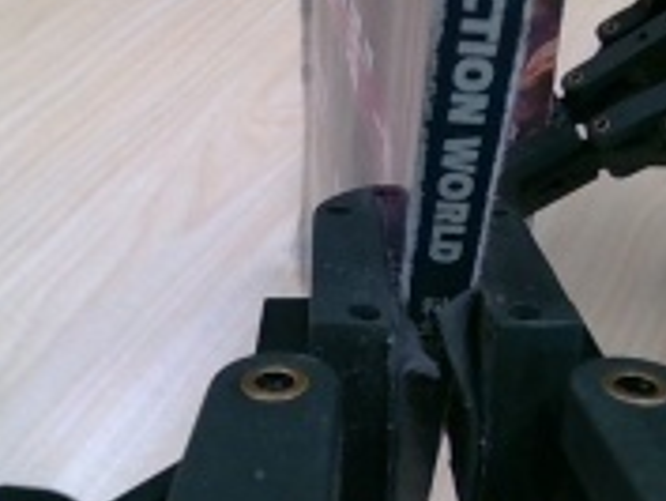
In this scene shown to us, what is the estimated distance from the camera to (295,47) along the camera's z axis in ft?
1.47

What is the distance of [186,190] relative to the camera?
375 mm

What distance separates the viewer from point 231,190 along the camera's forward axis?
0.38 meters

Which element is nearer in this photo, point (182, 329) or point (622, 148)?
point (622, 148)

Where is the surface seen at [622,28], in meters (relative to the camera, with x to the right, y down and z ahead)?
(0.096, -0.073, 0.265)

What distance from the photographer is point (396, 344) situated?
0.08m

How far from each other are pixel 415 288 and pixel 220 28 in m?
0.40

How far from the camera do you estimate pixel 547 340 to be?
78mm

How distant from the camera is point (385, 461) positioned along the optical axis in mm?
85

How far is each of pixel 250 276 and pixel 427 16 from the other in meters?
0.28

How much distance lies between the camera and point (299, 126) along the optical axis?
408mm

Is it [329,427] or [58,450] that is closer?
[329,427]

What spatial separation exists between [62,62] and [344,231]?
0.38 m

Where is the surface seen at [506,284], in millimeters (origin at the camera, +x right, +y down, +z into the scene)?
(18, 4, 86)

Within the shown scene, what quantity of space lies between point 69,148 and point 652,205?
27.4 cm

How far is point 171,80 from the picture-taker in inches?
16.87

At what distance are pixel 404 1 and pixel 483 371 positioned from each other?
0.04 meters

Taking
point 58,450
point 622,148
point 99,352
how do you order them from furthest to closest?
point 99,352
point 58,450
point 622,148

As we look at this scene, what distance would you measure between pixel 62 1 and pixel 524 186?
1.119ft

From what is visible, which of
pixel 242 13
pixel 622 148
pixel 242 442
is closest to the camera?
pixel 242 442

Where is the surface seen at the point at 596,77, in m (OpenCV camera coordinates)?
(0.085, -0.056, 0.262)

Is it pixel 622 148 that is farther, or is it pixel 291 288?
pixel 291 288

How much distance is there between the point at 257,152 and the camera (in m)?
0.39
